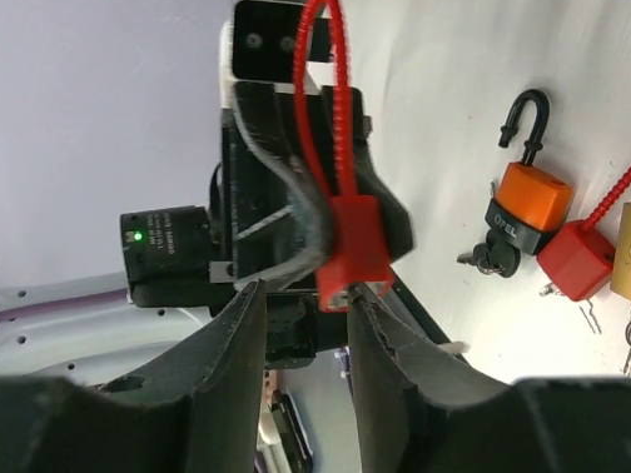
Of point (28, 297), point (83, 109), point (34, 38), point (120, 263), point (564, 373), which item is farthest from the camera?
point (120, 263)

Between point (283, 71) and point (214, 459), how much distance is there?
23.0 cm

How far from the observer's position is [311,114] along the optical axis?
0.238m

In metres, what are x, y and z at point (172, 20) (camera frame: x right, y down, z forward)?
(-0.179, -0.270, 0.604)

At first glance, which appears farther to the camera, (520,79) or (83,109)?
(83,109)

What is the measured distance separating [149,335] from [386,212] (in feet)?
0.850

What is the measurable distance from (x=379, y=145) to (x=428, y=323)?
17.5 centimetres

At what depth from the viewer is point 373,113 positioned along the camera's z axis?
48.0 cm

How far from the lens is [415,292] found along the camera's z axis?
451 millimetres

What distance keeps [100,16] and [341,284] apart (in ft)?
1.873

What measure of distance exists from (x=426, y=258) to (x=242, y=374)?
351 millimetres

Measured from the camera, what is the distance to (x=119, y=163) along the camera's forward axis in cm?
67.9

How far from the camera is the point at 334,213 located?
6.19 inches

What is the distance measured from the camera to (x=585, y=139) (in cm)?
26.0

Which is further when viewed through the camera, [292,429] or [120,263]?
[292,429]

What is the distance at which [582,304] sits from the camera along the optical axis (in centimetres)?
27.5

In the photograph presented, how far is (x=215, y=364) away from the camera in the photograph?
8.3 centimetres

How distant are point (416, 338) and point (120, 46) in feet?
2.039

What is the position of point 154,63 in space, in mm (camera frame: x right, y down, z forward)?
(-207, -223, 624)

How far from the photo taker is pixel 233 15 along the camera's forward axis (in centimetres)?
24.3

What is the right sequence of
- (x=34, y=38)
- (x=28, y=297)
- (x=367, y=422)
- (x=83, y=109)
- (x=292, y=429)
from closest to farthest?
(x=367, y=422)
(x=28, y=297)
(x=34, y=38)
(x=83, y=109)
(x=292, y=429)

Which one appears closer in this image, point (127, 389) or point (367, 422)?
point (127, 389)

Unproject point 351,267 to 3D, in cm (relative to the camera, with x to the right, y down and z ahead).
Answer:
(1.1, 0.9, 14.9)
